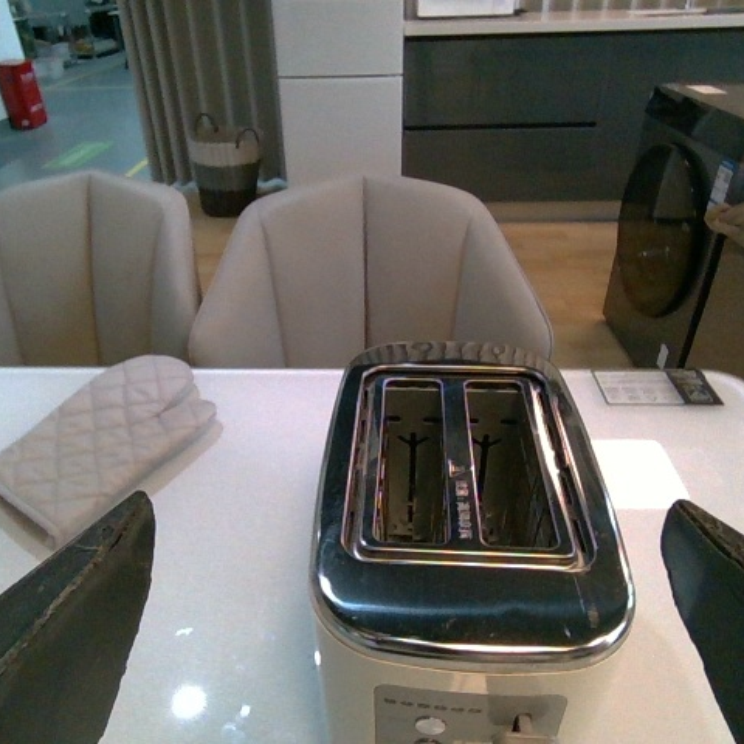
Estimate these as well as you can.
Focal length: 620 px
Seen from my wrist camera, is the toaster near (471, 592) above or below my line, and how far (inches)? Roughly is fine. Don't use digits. down: six inches
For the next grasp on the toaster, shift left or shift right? right
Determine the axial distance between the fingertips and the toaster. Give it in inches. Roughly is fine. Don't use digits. four inches
